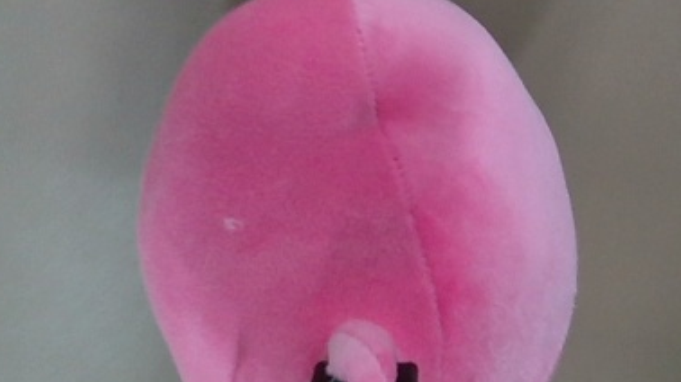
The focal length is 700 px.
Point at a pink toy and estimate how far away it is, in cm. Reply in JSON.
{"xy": [357, 209], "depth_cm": 17.3}
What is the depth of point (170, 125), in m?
0.194
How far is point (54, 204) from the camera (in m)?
0.353
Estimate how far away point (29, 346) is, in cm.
39.0
